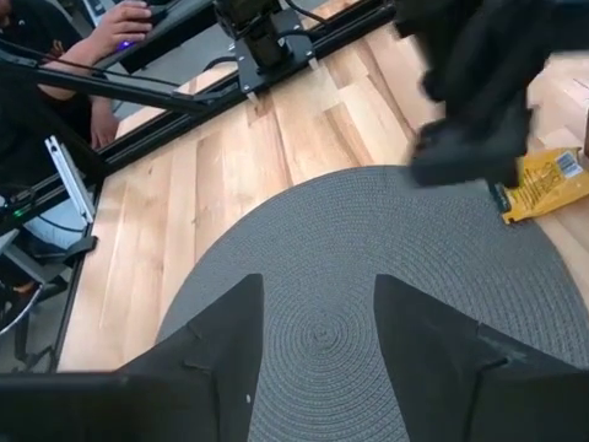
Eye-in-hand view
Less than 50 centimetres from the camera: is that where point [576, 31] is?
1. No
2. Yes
2
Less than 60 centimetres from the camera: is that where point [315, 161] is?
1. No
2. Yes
2
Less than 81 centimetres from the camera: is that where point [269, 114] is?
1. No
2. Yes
2
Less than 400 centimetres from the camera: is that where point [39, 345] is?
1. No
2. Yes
2
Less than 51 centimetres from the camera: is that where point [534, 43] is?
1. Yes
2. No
1
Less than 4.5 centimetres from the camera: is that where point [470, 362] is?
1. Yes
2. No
2
